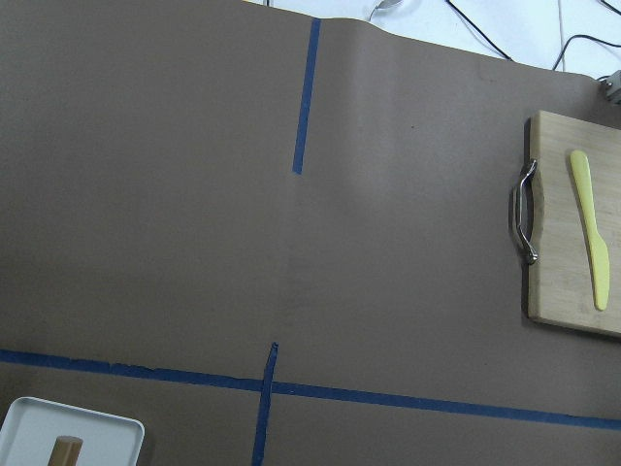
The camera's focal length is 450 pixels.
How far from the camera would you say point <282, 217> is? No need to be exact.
About 440 mm.
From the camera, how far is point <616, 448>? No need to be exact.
About 436 mm.
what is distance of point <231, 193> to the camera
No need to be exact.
About 438 mm.
